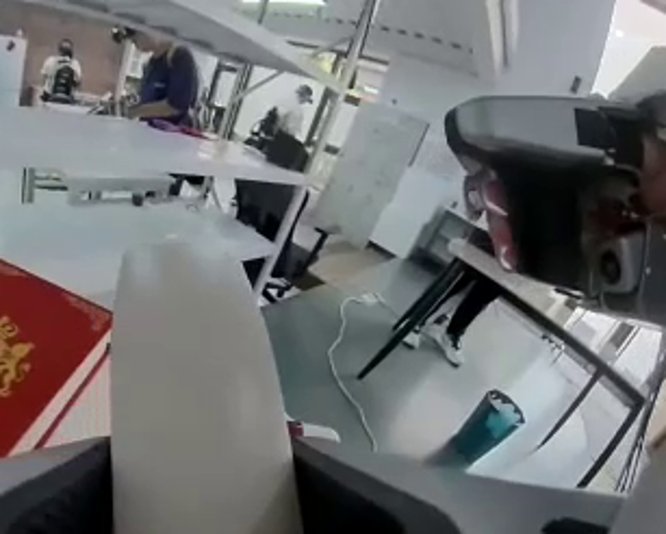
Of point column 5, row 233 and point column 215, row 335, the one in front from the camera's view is point column 215, row 335.
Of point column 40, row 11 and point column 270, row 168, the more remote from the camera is point column 40, row 11.
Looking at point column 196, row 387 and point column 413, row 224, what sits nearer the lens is point column 196, row 387.
